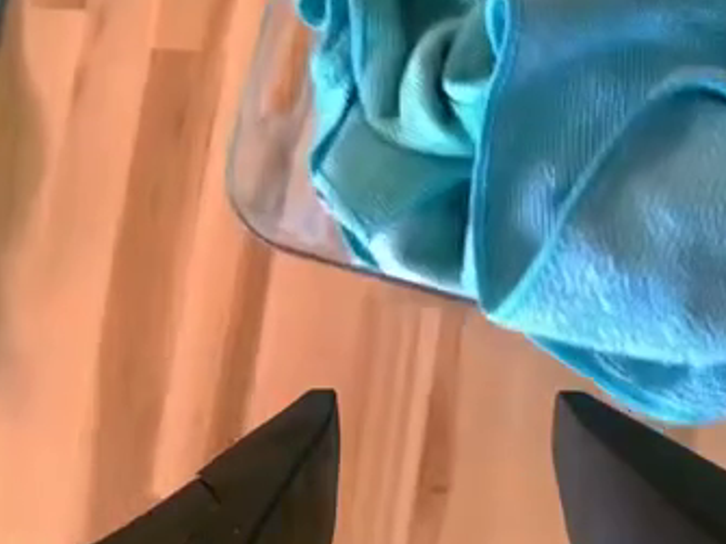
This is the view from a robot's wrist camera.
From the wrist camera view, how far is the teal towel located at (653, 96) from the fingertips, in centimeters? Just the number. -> 12.7
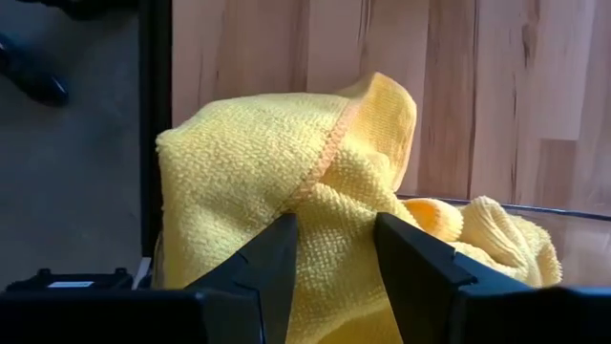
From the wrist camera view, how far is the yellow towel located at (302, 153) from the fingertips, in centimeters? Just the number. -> 3.0
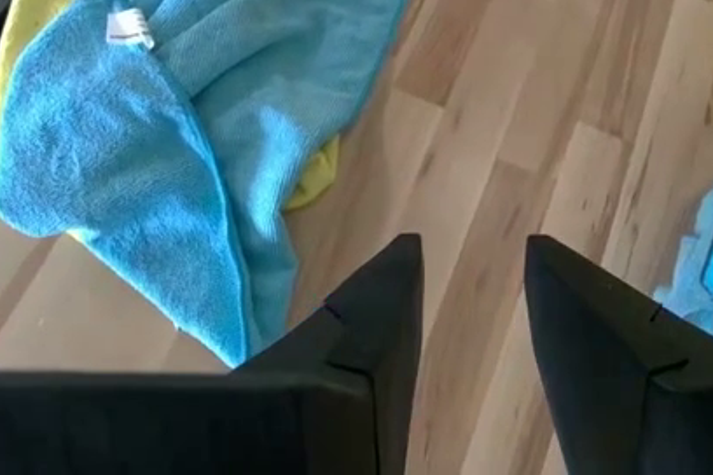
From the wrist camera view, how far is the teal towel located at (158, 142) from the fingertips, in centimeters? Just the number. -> 25.8
